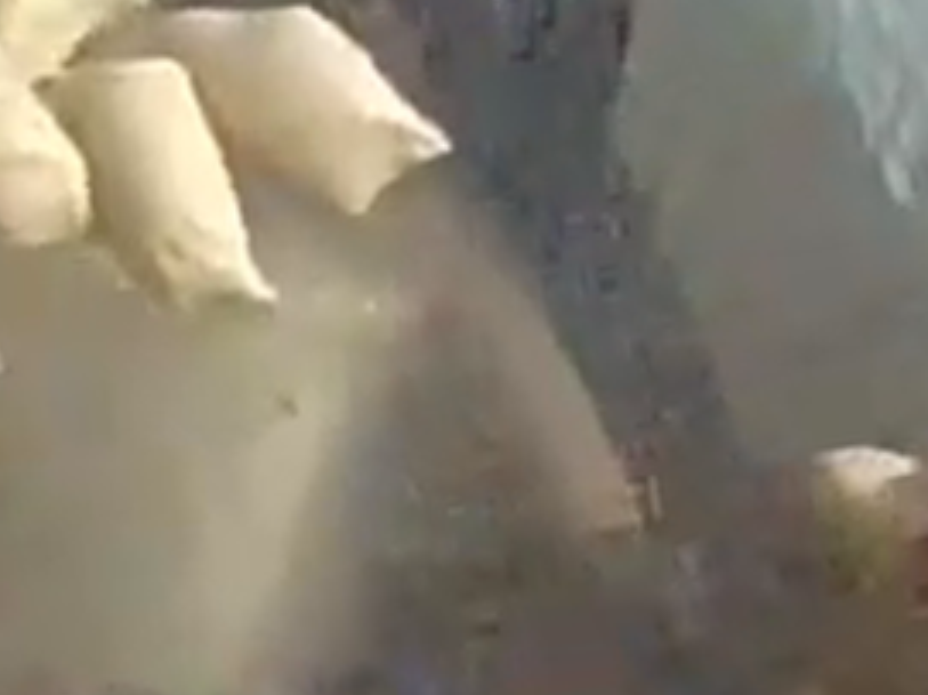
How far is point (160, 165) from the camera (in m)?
0.538
